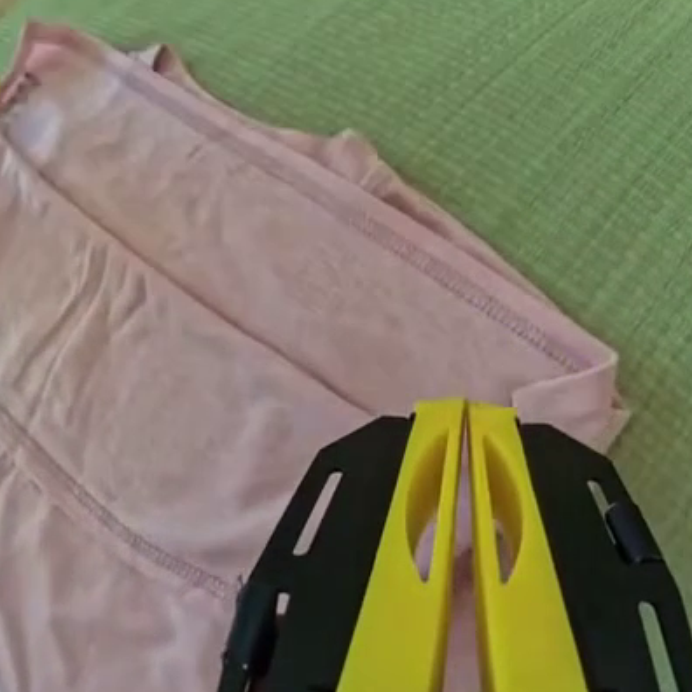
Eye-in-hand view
Judging from the image, how far is pixel (62,542) from pixel (586,311), in centimeters? Digits only.
Answer:
38.0
How far is pixel (353,224) from pixel (626,243), in centimeters? Digits only.
Answer:
17.4
What's the z-distance of pixel (626,243) from the camera, in centimeters? Digits only.
Answer:
27.4
Report the point-to-point distance between pixel (161,449) and pixel (334,184). Give it in centimeters. Digits only.
Answer:
20.0
Given 17 cm, is pixel (586,311) nearer the camera than that? (Y/N)
Answer:
N.
Give me the depth of pixel (353,224). Give it in centimeters. Digits only.
Answer:
31.2
I want to know how far pixel (161,449) is from the camera. Give it in centimeters. Digits only.
Answer:
30.3
If I'm looking through this camera, how far away is pixel (62,542), in centimeters? Digits only.
Answer:
30.4
